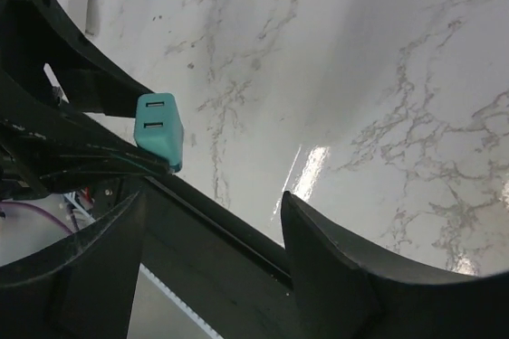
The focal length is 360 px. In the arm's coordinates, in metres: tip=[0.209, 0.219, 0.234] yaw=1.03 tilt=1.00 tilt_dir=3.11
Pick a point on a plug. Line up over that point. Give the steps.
Plug: pixel (158, 128)
Spot straight below the gripper: (362, 165)
Offset right in the image ≈ -0.077 m
Offset up in the image ≈ 0.032 m
Image right, in the arm's axes = (cos(yaw), sin(yaw)) = (cos(1.03), sin(1.03)) = (0.515, 0.857)
Image up, in the arm's axes = (-sin(yaw), cos(yaw)) = (-0.857, 0.515)
Move = offset right * image right + offset up * image up = -0.077 * (0.515, 0.857) + 0.032 * (-0.857, 0.515) = (-0.067, -0.050) m
New position = tip + move = (0.209, 0.219) + (-0.067, -0.050) = (0.142, 0.169) m
Length of the move = sqrt((-0.067)^2 + (-0.050)^2) = 0.084 m
Lined up before moving (within 0.02 m)? 0.084 >= 0.02, so no
